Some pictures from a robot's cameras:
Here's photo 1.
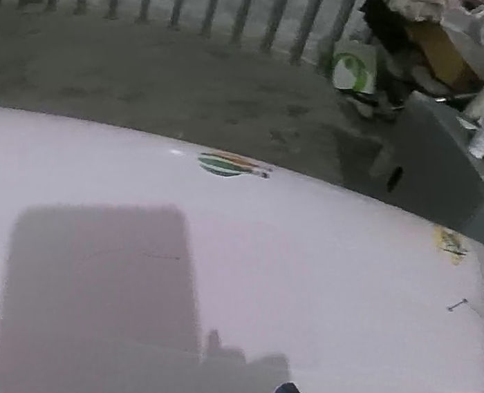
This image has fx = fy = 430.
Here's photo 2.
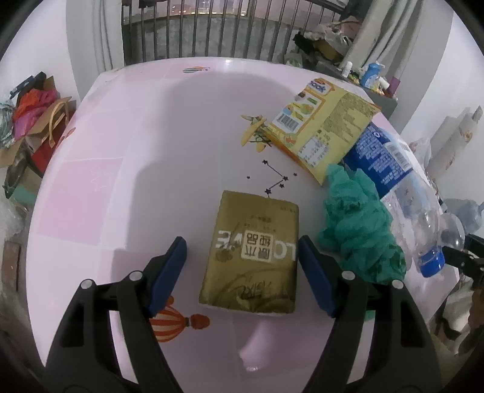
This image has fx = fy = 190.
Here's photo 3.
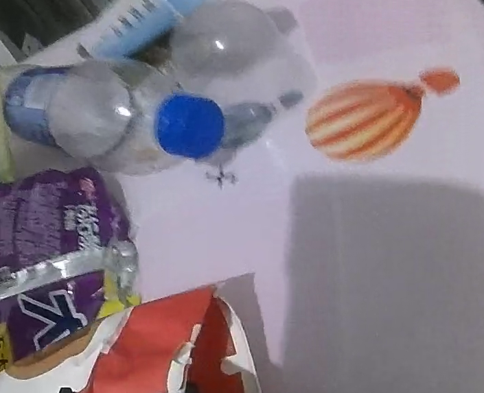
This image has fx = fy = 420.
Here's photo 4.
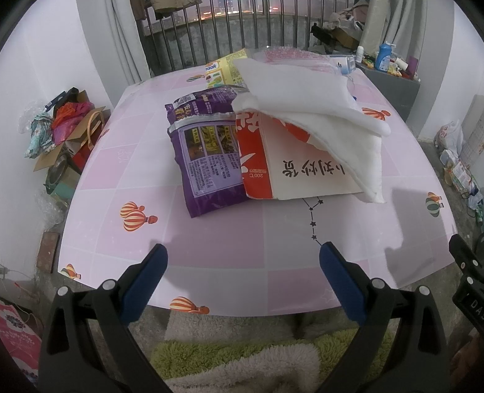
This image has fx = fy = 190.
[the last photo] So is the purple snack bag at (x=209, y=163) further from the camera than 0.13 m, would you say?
Yes.

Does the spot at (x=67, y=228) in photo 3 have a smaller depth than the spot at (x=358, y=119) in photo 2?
No.

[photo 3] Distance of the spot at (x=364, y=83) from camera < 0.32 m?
Yes.

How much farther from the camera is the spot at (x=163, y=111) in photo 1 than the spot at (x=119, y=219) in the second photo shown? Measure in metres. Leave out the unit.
1.2

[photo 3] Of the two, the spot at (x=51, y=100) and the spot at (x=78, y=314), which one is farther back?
spot at (x=51, y=100)

